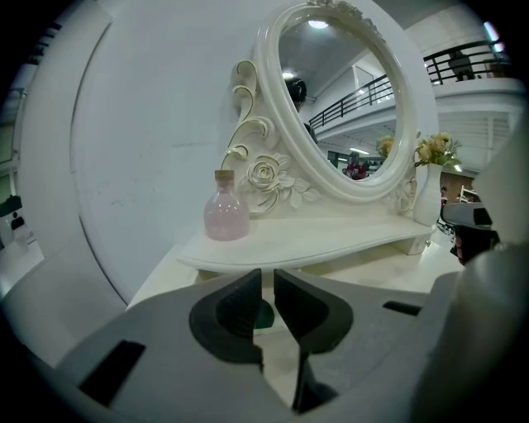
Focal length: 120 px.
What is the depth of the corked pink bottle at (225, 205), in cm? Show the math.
Physical span ≈ 6.6 cm
Endpoints: (205, 205), (247, 205)
Apparent span = 247 - 205 = 42 px
Distance from the camera = focal length · physical span / apparent span = 120 · 6.6 / 42 = 18.9 cm
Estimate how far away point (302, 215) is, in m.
0.28
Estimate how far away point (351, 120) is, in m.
3.08
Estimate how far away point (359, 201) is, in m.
0.28
